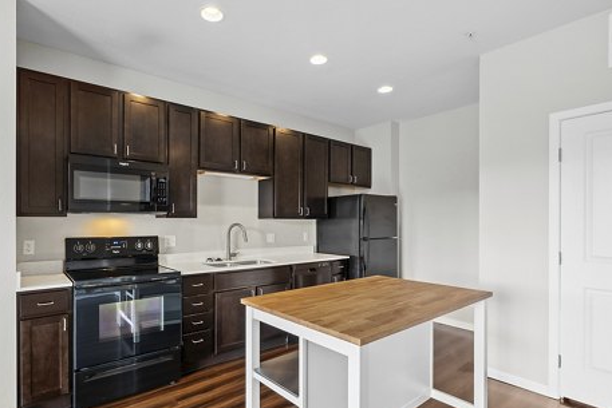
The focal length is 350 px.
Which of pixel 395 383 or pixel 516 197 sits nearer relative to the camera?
pixel 395 383

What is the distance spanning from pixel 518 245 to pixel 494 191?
0.47 meters

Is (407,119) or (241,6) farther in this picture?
(407,119)

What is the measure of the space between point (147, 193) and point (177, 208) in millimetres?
335

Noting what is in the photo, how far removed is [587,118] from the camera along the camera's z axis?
2647 millimetres

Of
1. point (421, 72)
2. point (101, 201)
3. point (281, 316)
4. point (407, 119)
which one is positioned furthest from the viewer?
point (407, 119)

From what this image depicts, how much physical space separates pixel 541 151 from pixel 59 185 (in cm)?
372

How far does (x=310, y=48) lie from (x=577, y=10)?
1.83 m

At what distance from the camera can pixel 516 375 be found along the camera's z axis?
285 centimetres

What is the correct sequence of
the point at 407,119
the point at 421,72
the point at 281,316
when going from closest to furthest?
the point at 281,316, the point at 421,72, the point at 407,119

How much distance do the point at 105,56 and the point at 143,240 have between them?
166 centimetres

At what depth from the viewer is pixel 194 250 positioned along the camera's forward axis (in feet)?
11.8

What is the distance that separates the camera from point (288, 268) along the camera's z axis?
369 cm

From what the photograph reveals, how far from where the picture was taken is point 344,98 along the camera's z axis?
412cm

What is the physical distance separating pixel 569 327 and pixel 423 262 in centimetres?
216

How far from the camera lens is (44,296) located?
219cm

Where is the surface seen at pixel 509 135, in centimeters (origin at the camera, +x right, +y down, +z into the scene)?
(164, -54, 300)

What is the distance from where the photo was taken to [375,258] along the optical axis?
4.48 m

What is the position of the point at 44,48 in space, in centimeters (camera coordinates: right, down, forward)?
(-215, -127, 276)

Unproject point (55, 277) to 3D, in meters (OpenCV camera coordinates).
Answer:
(-1.96, 0.58, 2.52)

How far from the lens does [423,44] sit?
2.95 metres

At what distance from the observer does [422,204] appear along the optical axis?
4.86 m
